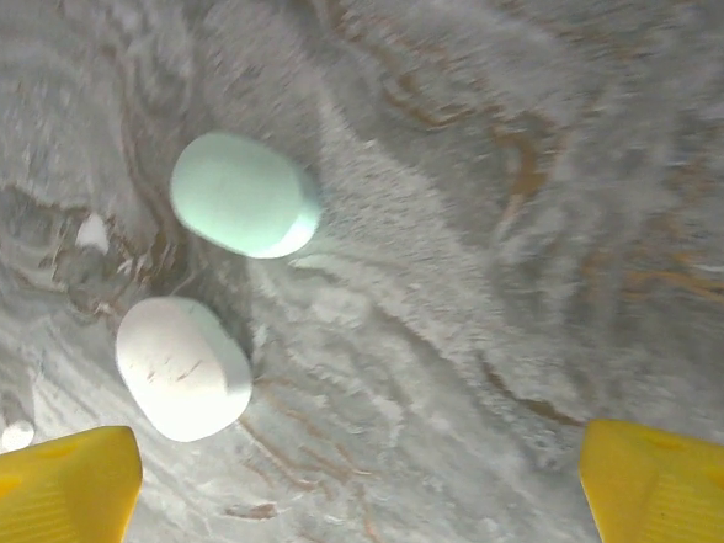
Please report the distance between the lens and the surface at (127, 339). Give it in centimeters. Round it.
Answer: approx. 19 centimetres
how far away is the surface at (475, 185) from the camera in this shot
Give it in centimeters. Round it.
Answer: approx. 17 centimetres
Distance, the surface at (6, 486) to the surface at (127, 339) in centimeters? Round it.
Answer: approx. 13 centimetres
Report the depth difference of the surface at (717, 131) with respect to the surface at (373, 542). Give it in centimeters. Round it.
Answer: approx. -3 centimetres
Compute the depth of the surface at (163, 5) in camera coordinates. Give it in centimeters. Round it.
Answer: approx. 22 centimetres
